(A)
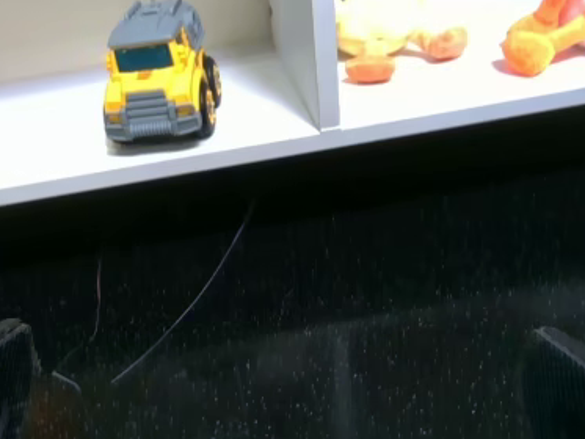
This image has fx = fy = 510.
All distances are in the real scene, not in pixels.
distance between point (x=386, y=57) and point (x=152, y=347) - 242 millimetres.
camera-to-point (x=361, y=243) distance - 365 millimetres.
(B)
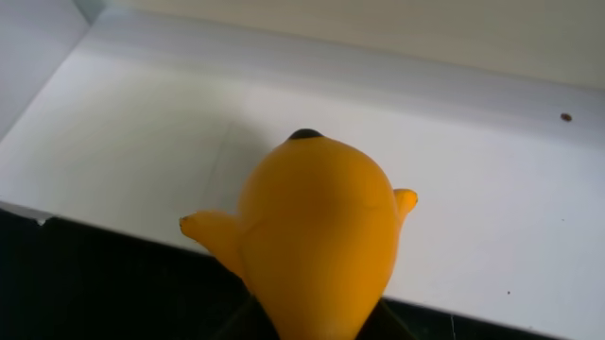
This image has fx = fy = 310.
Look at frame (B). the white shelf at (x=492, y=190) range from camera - 216 millimetres.
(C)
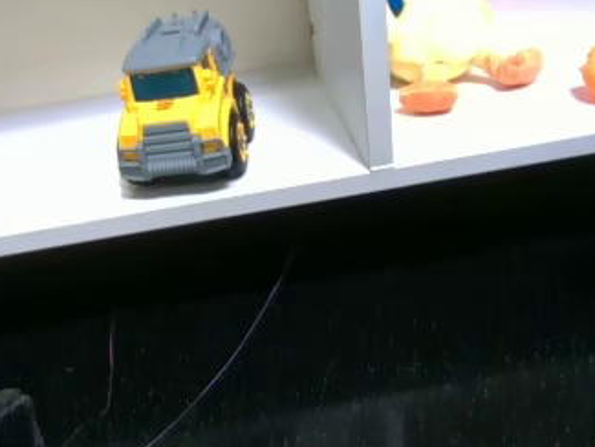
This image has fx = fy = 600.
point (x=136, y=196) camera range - 313 millimetres.
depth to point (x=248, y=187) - 306 millimetres.
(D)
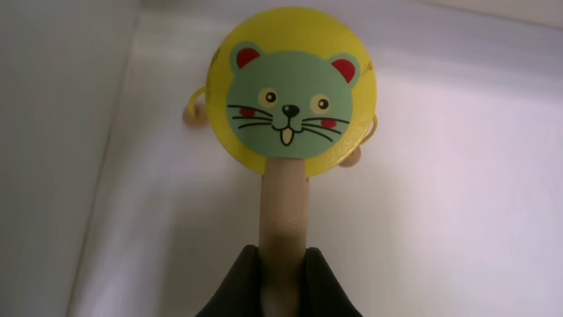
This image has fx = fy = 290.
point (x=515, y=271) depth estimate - 144 millimetres.
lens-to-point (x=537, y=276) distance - 146 millimetres.
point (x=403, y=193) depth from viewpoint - 143 millimetres.
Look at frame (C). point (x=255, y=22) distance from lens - 451 millimetres.
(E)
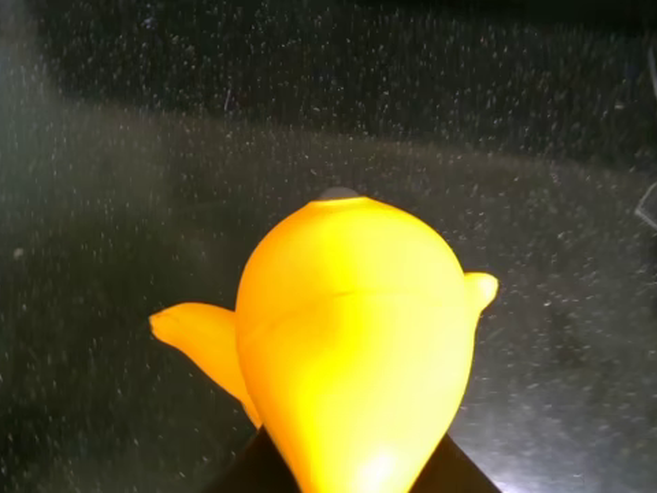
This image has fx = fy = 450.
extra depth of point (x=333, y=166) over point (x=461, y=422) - 37 millimetres.
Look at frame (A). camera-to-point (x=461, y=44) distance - 348 millimetres.
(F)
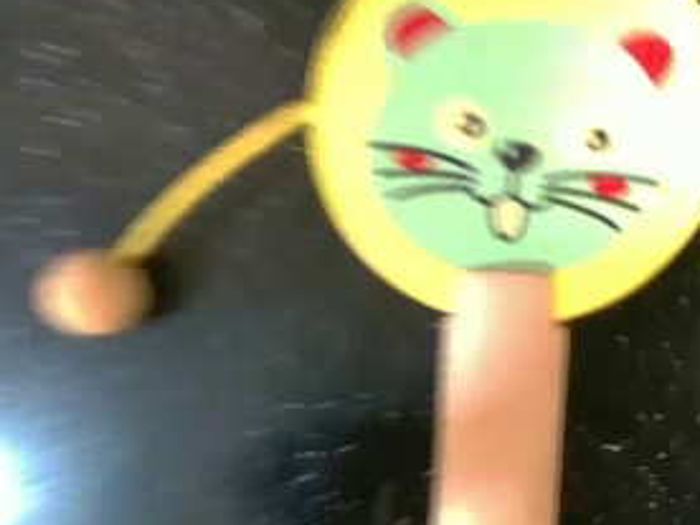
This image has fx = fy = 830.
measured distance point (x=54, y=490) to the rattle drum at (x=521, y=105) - 90 millimetres.
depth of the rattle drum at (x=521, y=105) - 90 millimetres.
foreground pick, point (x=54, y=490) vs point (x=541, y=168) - Point (x=541, y=168).
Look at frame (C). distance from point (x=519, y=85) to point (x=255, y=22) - 199 millimetres.
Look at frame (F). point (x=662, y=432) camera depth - 105 millimetres.
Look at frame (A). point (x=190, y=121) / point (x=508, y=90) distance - 191 millimetres.
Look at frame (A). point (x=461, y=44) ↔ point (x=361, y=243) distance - 150 millimetres.
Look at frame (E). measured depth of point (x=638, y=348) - 200 millimetres.
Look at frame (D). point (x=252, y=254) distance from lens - 88 millimetres.
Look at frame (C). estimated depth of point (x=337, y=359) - 323 millimetres.
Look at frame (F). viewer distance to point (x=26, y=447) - 132 millimetres.
